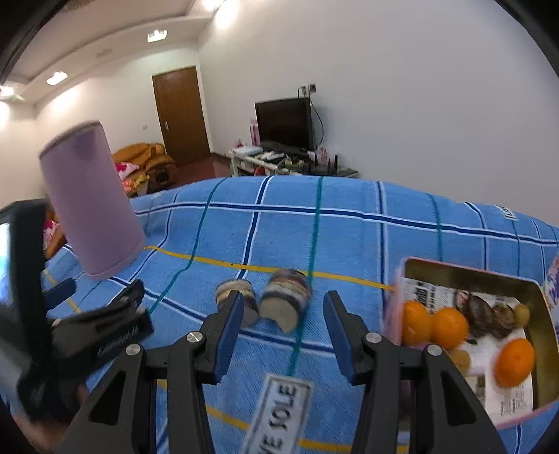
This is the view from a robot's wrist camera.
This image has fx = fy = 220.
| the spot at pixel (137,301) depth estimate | 142 mm |
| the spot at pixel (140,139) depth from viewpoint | 3055 mm |
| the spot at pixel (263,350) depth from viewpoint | 165 mm |
